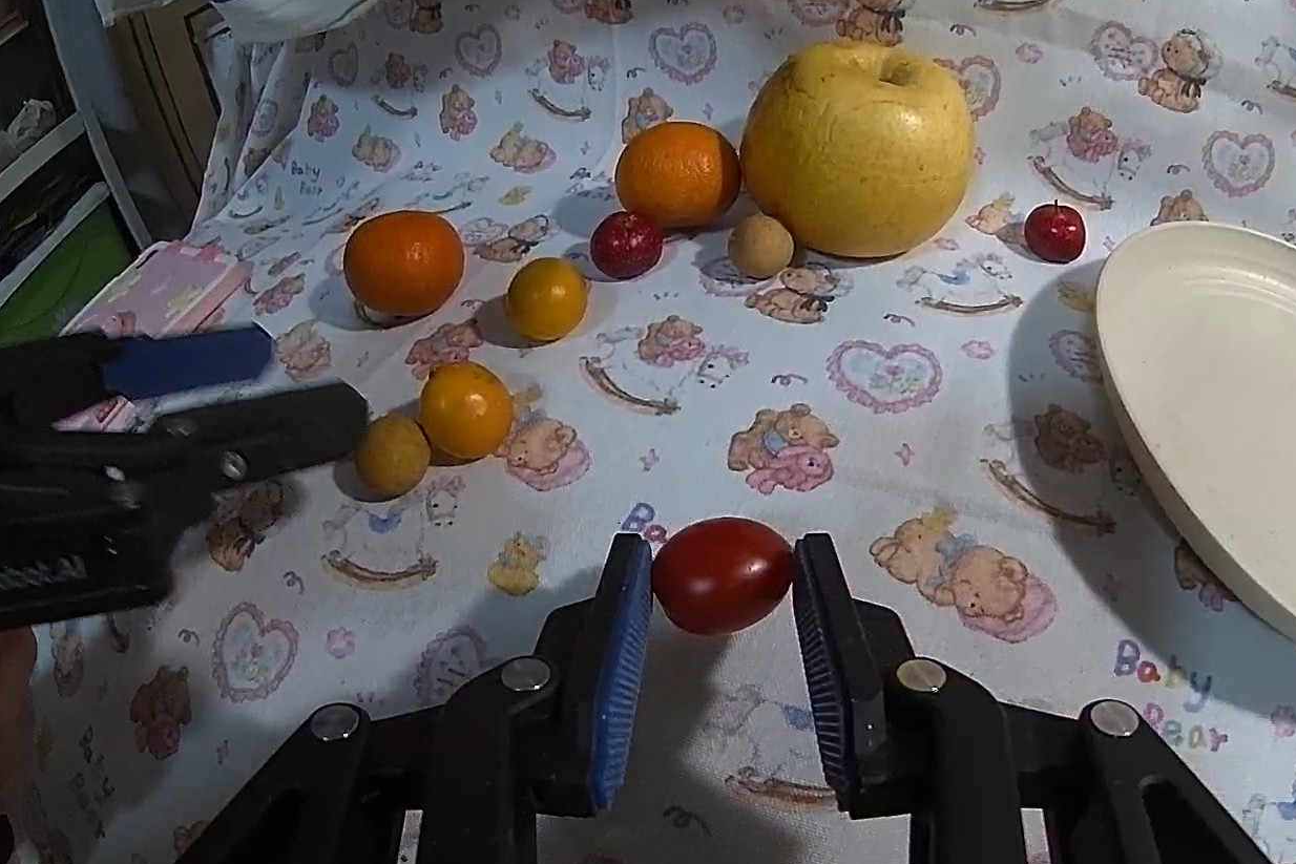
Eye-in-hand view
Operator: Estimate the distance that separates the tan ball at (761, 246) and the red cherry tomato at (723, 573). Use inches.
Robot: ~5.4 inches.
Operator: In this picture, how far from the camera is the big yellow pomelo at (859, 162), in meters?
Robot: ~0.201 meters.
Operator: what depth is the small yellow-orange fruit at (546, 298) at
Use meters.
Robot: ~0.211 meters.
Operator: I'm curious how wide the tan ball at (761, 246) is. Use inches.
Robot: ~0.9 inches.
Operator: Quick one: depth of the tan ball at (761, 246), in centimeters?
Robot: ~22.6 centimeters.
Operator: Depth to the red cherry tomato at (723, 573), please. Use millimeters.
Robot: ~118 millimeters.
